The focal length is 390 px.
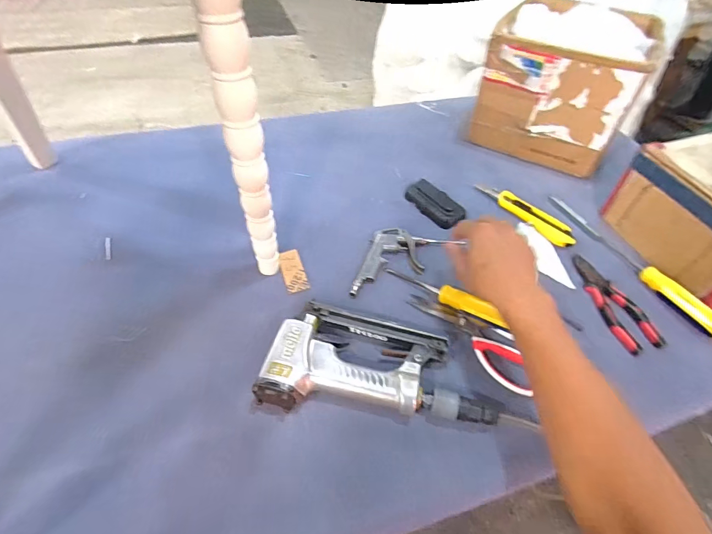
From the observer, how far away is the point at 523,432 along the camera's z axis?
0.42 meters

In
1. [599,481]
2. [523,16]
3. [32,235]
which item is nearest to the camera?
[599,481]

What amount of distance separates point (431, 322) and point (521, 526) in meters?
0.83

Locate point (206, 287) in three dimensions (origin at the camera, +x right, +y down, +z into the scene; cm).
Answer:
(-20.4, 2.7, 53.3)

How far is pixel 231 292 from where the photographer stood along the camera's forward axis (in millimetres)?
529

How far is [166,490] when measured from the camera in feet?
1.23

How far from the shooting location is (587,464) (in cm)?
30.1

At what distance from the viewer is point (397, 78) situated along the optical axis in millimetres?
1549

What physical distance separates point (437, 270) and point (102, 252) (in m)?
0.48

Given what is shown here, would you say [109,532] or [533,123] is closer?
[109,532]

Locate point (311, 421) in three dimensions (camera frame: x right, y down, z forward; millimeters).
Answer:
(-47, 165, 417)

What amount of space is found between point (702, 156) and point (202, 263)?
28.60 inches

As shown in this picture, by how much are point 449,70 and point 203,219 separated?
111.8 cm

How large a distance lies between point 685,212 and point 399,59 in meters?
1.28

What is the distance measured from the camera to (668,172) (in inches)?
19.93

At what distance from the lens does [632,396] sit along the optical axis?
1.527 ft

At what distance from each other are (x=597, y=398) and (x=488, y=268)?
0.15 meters

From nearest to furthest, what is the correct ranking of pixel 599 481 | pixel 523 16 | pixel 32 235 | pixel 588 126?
1. pixel 599 481
2. pixel 32 235
3. pixel 588 126
4. pixel 523 16

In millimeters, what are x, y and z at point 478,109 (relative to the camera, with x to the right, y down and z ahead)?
(230, -295, 719)

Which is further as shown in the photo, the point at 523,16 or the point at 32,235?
the point at 523,16

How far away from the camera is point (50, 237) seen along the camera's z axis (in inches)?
22.20

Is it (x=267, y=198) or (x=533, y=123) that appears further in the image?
(x=533, y=123)

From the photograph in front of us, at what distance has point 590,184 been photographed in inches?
27.73
